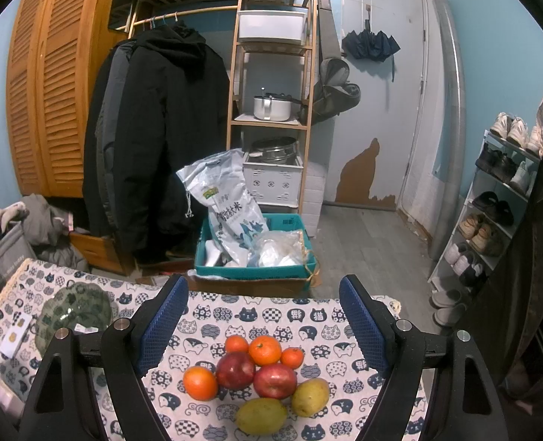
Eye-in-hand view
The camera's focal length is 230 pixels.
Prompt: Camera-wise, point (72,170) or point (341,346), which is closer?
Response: point (341,346)

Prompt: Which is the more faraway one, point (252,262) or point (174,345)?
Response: point (252,262)

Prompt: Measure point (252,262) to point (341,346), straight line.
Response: about 36.2 cm

